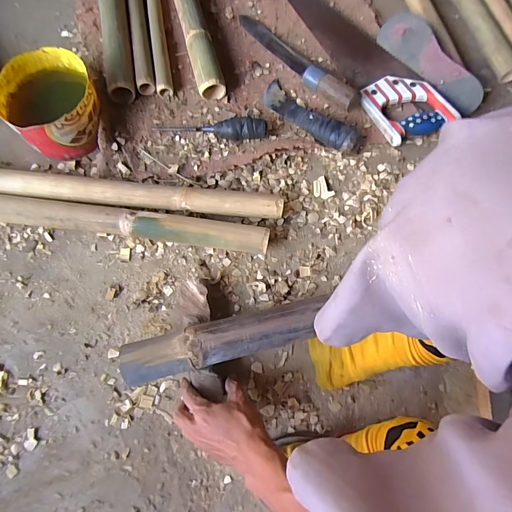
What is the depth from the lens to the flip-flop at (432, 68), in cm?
65.4
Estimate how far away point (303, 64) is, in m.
0.645
